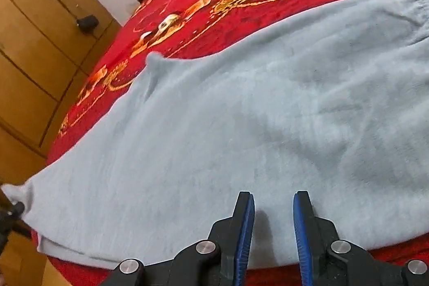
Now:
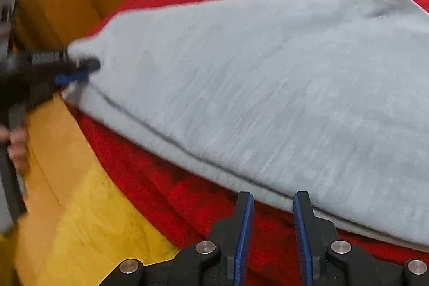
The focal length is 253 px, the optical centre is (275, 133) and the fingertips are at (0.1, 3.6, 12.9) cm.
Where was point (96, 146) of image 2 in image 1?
[64, 273]
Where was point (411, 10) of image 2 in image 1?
[168, 69]
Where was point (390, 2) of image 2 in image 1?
[153, 76]
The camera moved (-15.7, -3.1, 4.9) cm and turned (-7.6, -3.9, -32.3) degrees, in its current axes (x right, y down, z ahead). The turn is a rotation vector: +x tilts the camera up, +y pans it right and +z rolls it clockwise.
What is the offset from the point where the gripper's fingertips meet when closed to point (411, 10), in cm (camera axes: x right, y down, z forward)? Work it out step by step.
Match in image 1: (168, 69)
Lens distortion: too large to triangulate
Estimated depth ≈ 18.4 cm
Right of the camera ≈ 12.3 cm
Down from the camera ≈ -11.2 cm
Offset = (right, down, depth) - fingertips = (12.3, -11.2, 18.4) - (0.1, 3.6, 12.9) = (12.2, -14.8, 5.5) cm
If I closed now, would that point be between the fingertips? no
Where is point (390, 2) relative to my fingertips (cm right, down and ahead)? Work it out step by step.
Match in image 1: (153, 76)
Lens distortion: too large to triangulate
Estimated depth ≈ 19.1 cm
Right of the camera ≈ 10.5 cm
Down from the camera ≈ -12.0 cm
Offset = (right, down, depth) - fingertips = (10.5, -12.0, 19.1) - (0.1, 3.6, 12.9) = (10.4, -15.6, 6.2) cm
If I closed now, would that point be between the fingertips? no
